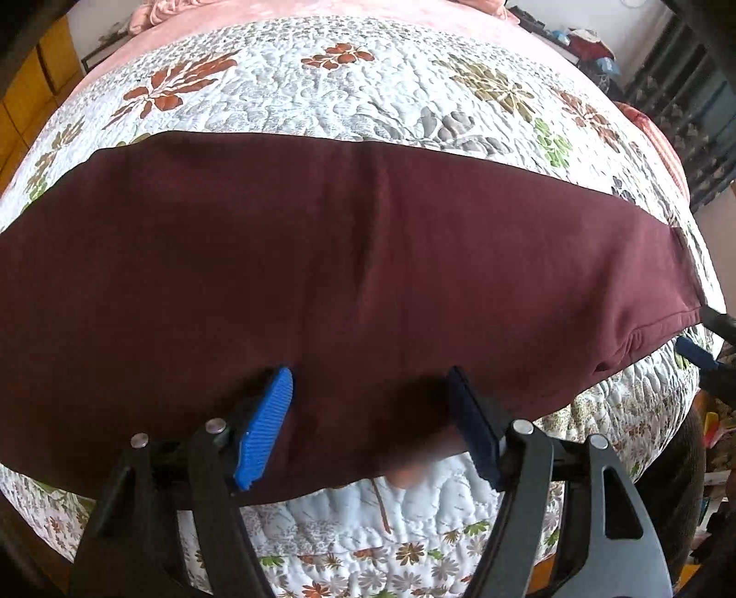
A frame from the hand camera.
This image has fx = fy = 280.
The camera is separated from pixel (267, 499) by 3.8 inches.
The direct distance between pixel (608, 342) and pixel (139, 191) works out to 11.5 inches.
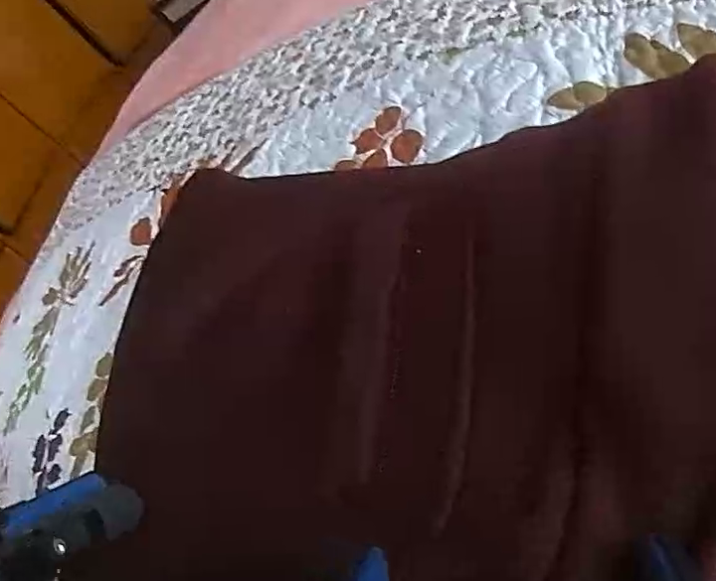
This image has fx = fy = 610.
The camera is separated from pixel (499, 110) by 12.1 inches.
The direct distance between pixel (89, 352) and pixel (656, 274) works out to 17.5 inches.
